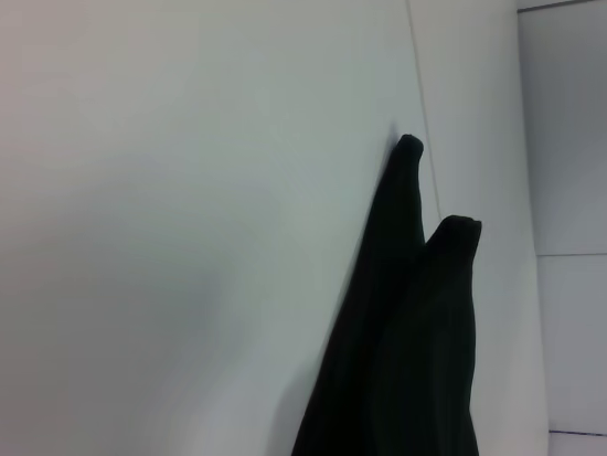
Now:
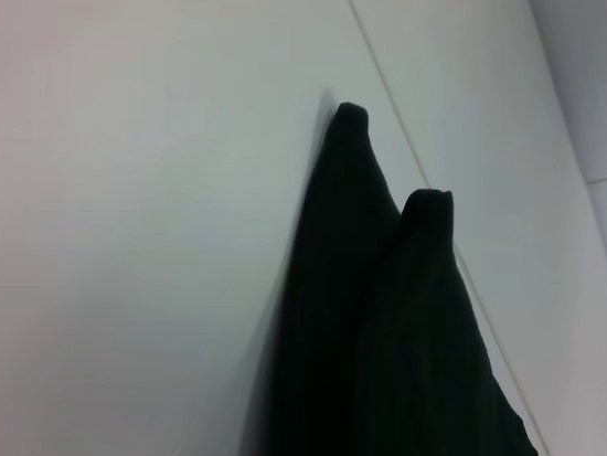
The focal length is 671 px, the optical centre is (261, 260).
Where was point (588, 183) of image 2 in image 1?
[538, 256]
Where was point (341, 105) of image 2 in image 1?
[404, 136]
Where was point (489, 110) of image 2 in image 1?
[482, 171]
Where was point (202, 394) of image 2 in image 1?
[304, 325]
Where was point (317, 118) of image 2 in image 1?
[385, 143]
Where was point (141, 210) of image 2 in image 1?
[293, 180]
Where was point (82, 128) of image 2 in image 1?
[275, 111]
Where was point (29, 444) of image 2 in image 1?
[229, 317]
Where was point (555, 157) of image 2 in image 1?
[518, 226]
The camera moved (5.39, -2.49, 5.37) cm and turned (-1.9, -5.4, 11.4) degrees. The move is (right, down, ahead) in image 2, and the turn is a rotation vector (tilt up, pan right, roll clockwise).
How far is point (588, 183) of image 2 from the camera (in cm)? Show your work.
Same point in image 1: (538, 256)
Lens distortion: small
Corrected for the turn = (538, 256) rotated by (1.9, 5.4, -11.4) degrees = (607, 169)
Shift in x = 607 − 588 = 19 px
Pixels from centre = 607 − 261 = 346 px
Depth = (focal length × move right − pixels from centre × move ahead) ÷ shift = (671 × 5.39 − 346 × 5.37) ÷ 19 = (3616.69 − 1858.02) ÷ 19 = 1758.67 ÷ 19 = 92.6 cm
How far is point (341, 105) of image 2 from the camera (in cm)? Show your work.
Same point in image 1: (404, 136)
Lens distortion: small
Corrected for the turn = (404, 136) rotated by (1.9, 5.4, -11.4) degrees = (442, 77)
Shift in x = 442 − 341 = 101 px
Pixels from centre = 442 − 261 = 181 px
Depth = (focal length × move right − pixels from centre × move ahead) ÷ shift = (671 × 5.39 − 181 × 5.37) ÷ 101 = (3616.69 − 971.97) ÷ 101 = 2644.72 ÷ 101 = 26.2 cm
